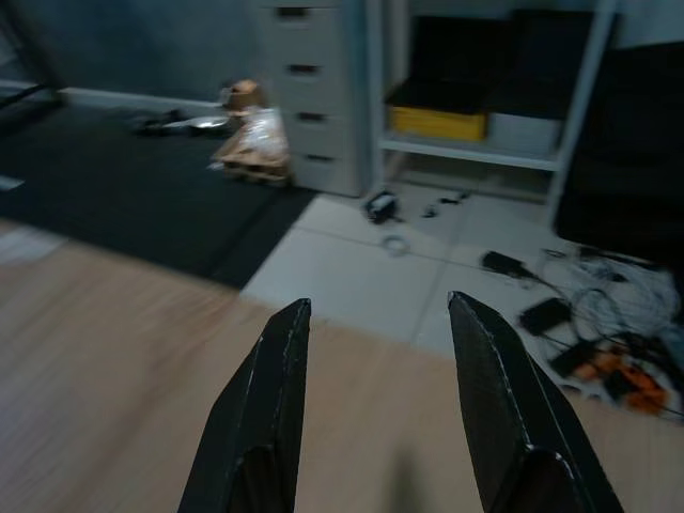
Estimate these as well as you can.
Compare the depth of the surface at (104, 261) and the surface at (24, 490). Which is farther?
The surface at (104, 261) lies farther out.

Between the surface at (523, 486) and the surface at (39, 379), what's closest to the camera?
The surface at (523, 486) is in front.

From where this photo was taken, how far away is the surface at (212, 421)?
Around 7.2 centimetres.

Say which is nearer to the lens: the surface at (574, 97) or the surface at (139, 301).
The surface at (139, 301) is the nearer one.

